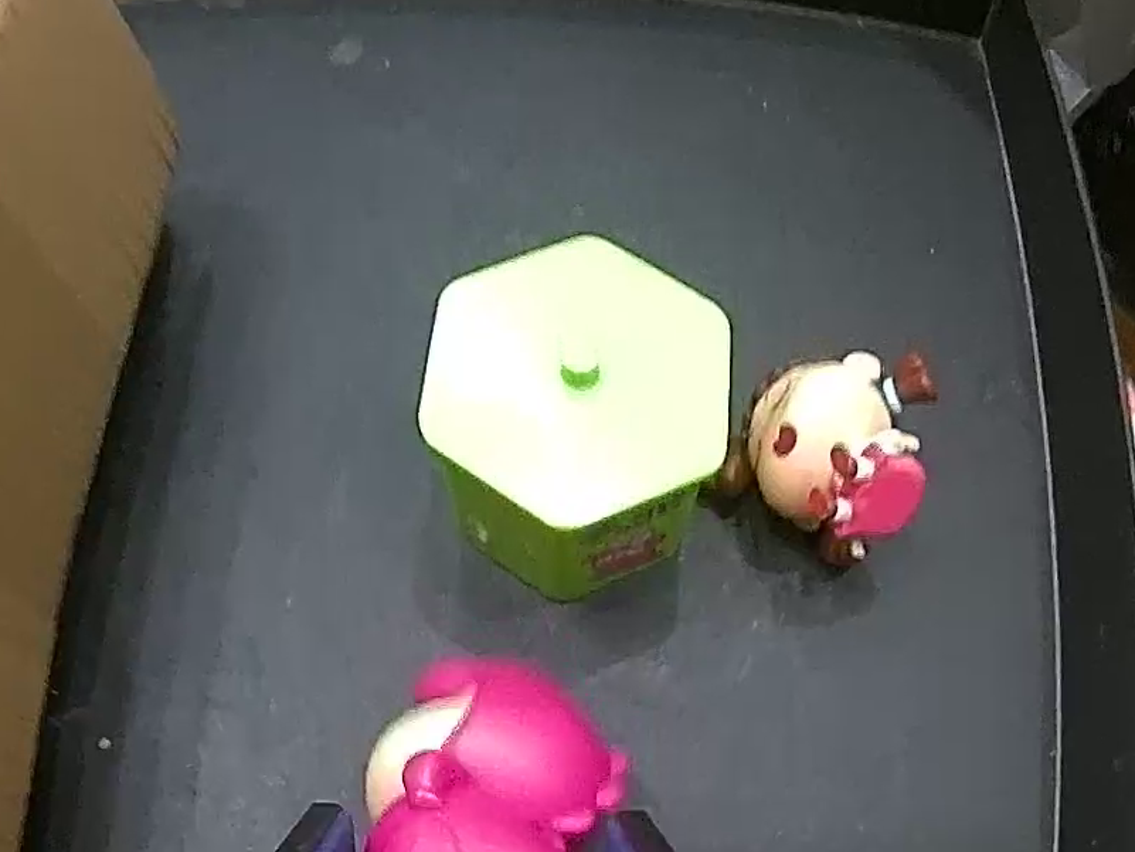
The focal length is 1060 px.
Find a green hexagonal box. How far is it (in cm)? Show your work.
Location: (568, 408)
Endpoints: (443, 471), (731, 341)
Size in pixels = √((731 - 443)² + (471 - 341)²) = 316 px
Real size ≈ 5.7 cm
Depth = focal length · real size / size in pixels = 1060 · 5.7 / 316 = 19.1 cm
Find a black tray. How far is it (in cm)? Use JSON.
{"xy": [590, 68], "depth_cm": 27.0}
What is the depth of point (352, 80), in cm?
27.4
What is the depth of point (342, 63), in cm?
27.7
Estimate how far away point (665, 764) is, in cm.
20.6
